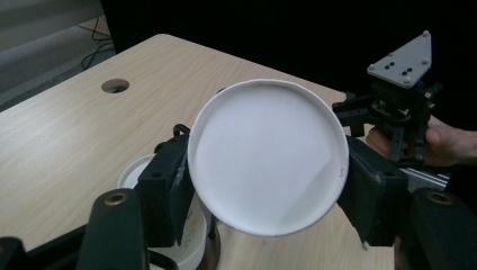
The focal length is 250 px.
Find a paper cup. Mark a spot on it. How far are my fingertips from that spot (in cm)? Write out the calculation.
Where the fingertips would meet: pixel (259, 151), depth: about 11.4 cm
Paper cup: pixel (267, 150), depth: about 8.2 cm
Ahead = object depth - fingertip depth = 8.2 - 11.4 = -3.2 cm
Right of the fingertips: about 0.0 cm
Down from the fingertips: about -0.2 cm
Distance = sqrt(ahead^2 + right^2 + down^2) = sqrt((-3.2)^2 + 0.0^2 + (-0.2)^2) = 3.2 cm
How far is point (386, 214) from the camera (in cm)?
7.0
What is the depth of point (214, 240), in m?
0.273
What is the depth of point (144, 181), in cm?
6.8
